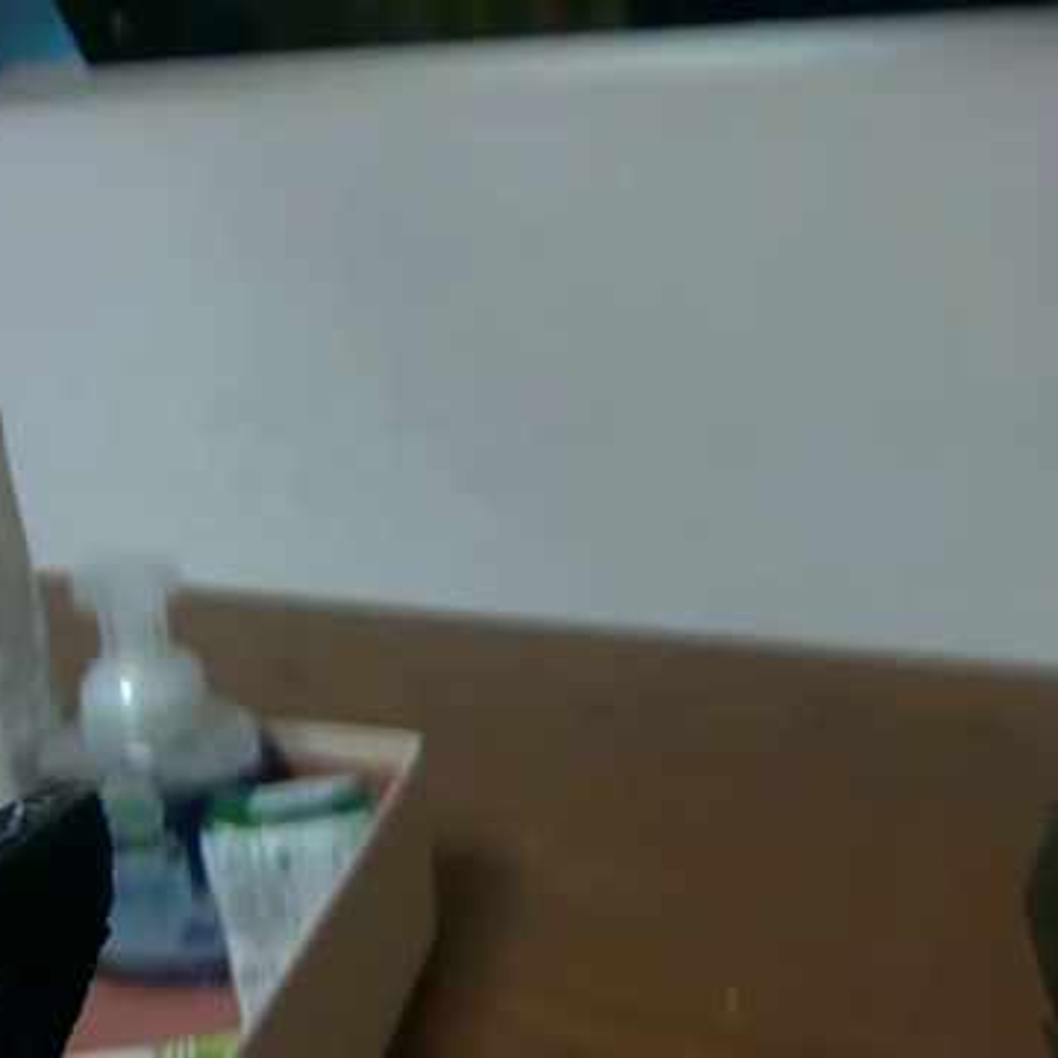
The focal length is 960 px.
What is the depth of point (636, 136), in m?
0.549
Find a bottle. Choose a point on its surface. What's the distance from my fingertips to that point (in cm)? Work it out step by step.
Where the fingertips would meet: pixel (556, 874), depth ≈ 9.5 cm
Bottle: pixel (160, 747), depth ≈ 32.7 cm
Forward = object depth - fingertip depth = 32.7 - 9.5 = 23.2 cm
Right of the fingertips ≈ -13.7 cm
Down from the fingertips ≈ 4.2 cm
Straight-line distance = √(forward² + right² + down²) = √(23.2² + (-13.7)² + 4.2²) = 27.3 cm
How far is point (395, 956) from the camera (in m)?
0.334
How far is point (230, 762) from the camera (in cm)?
33.5
